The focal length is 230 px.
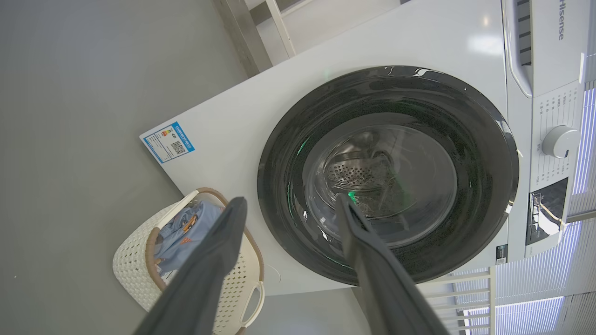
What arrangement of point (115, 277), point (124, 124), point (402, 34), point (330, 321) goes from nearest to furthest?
point (402, 34) → point (115, 277) → point (124, 124) → point (330, 321)

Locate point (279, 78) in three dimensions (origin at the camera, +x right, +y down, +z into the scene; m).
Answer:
(-0.029, -0.140, 0.383)

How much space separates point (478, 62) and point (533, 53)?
0.079 metres

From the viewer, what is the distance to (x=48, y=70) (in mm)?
379

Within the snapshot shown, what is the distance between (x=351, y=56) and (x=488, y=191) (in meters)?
0.341

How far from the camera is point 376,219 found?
1.799 feet

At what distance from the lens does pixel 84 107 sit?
421mm

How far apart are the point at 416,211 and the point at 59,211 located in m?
0.653

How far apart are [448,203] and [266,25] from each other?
991mm

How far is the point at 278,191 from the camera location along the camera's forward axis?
46.2 cm

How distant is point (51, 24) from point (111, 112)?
0.603 ft

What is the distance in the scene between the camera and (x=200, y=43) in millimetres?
813

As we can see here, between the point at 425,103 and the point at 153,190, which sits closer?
the point at 425,103

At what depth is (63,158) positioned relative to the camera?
370 mm

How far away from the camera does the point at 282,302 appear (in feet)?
2.799

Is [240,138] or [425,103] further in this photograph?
[240,138]

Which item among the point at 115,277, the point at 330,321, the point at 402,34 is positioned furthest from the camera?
the point at 330,321

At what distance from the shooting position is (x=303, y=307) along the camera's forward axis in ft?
3.203

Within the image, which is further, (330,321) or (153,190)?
(330,321)

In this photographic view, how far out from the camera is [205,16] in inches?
34.81

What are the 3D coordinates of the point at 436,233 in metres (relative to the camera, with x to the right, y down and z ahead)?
(0.292, 0.149, 0.476)

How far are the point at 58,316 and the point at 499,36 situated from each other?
74.4cm

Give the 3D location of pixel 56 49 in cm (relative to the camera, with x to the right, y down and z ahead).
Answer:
(-44.1, -20.8, 39.7)
